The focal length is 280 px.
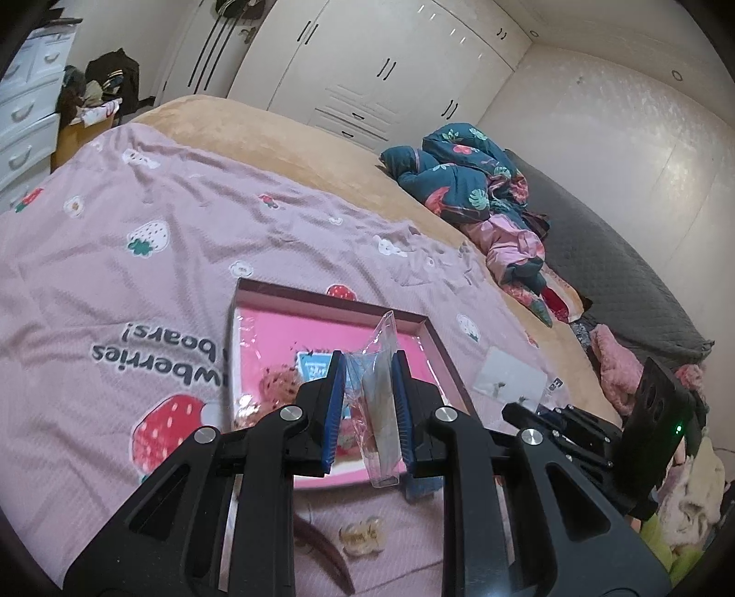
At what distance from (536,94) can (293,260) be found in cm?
298.2

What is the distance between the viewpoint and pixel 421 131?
2.50 metres

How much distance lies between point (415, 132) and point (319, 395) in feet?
9.77

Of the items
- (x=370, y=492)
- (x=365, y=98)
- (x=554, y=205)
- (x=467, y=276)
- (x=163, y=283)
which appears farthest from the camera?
(x=365, y=98)

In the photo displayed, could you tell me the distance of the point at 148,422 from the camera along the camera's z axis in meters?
0.17

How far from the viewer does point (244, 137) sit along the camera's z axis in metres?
0.78

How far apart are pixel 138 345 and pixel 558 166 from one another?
2558 mm

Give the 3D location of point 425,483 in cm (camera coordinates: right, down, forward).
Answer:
(5.9, 19.4, 23.6)

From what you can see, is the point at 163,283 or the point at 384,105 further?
the point at 384,105

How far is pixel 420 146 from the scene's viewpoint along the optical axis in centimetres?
261.2

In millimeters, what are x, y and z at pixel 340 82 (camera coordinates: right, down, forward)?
(-239, -1859, 1989)

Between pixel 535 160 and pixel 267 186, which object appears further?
pixel 535 160

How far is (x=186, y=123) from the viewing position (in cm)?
64.7

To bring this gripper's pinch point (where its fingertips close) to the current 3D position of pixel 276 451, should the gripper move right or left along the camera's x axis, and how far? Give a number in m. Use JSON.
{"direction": "left", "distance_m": 0.022}

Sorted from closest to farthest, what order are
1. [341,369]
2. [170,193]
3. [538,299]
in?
[341,369], [170,193], [538,299]

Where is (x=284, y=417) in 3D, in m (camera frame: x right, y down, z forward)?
(-0.023, 0.035, 0.071)

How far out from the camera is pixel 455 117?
2454 mm

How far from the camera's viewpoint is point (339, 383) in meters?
0.10

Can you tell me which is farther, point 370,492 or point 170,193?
point 170,193

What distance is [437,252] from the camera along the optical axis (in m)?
0.79

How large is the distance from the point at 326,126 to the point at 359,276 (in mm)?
2365

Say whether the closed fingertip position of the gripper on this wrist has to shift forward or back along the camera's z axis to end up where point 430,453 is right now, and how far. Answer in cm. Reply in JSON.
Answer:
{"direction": "back", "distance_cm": 6.8}

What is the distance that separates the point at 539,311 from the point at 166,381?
1155 millimetres

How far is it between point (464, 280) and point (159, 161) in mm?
758

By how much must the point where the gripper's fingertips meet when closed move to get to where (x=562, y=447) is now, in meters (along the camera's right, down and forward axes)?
(0.138, 0.074, 0.012)

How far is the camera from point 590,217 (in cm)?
139.6

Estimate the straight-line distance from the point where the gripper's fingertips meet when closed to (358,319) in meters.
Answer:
0.27
